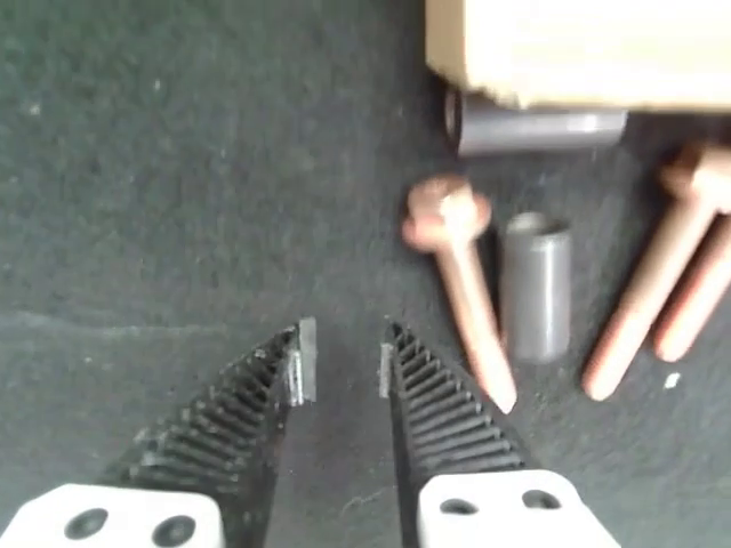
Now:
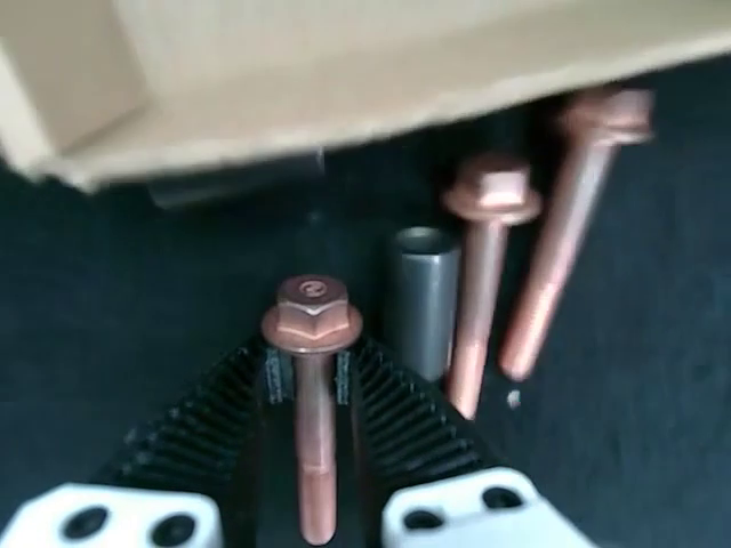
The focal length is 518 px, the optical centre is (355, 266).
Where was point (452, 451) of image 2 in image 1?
on the gripper
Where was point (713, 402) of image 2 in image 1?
out of view
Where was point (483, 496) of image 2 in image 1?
on the gripper
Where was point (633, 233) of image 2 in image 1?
out of view
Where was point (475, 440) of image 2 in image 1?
on the gripper
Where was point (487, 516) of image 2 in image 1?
on the gripper
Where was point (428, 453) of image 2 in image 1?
on the gripper
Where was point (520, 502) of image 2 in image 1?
on the gripper
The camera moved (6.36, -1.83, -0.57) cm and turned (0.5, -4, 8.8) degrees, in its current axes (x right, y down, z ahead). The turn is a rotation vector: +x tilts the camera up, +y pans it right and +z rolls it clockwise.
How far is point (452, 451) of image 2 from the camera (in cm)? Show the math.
In image 1: it moves with the camera, so can't triangulate
Depth ≈ 8.8 cm
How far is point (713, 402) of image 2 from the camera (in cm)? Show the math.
In image 1: out of view, so can't triangulate
Depth ≈ 16.8 cm
